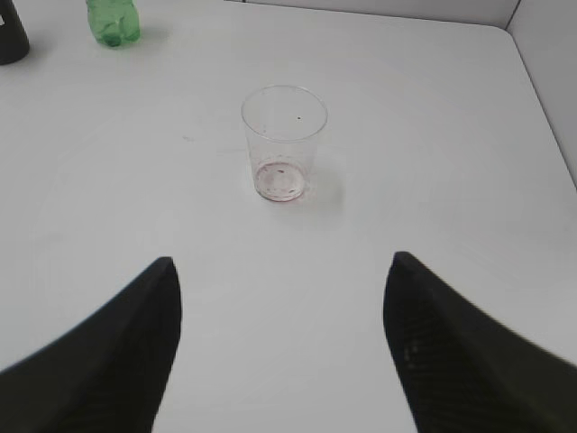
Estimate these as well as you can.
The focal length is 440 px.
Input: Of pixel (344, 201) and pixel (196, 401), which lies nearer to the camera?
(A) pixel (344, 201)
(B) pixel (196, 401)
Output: B
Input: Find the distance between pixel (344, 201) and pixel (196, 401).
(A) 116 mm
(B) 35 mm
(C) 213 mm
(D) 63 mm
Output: C
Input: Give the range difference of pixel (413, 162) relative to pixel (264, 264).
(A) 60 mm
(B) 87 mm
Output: B
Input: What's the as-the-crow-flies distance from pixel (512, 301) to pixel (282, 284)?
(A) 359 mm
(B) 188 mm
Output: B
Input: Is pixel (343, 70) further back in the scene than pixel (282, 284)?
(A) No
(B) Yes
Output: B
